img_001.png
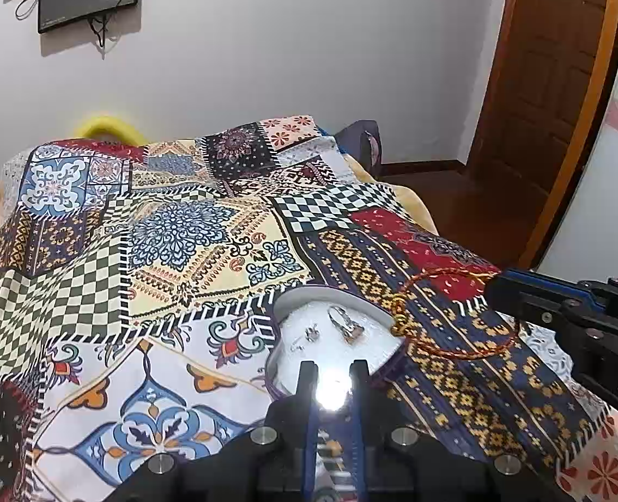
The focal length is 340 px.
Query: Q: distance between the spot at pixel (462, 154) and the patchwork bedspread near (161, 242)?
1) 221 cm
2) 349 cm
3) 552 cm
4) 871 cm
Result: 1)
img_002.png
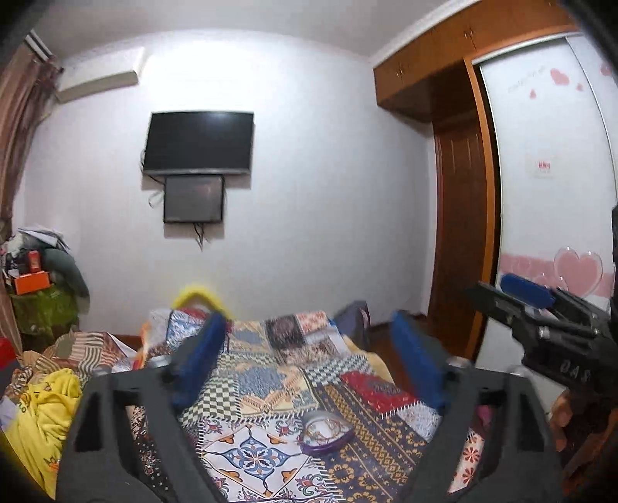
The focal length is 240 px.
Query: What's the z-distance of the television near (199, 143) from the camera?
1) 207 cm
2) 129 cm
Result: 2)
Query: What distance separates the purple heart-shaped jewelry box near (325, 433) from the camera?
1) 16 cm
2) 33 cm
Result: 2)
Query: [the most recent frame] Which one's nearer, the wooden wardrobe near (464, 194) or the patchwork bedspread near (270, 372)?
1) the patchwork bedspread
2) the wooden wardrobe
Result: 1)
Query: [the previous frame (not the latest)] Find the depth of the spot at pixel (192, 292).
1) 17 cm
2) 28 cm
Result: 2)
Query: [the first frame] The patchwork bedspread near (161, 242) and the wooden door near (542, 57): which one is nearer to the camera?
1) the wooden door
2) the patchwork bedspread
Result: 2)
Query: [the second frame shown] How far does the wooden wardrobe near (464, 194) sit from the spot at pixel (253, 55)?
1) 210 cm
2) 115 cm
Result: 1)
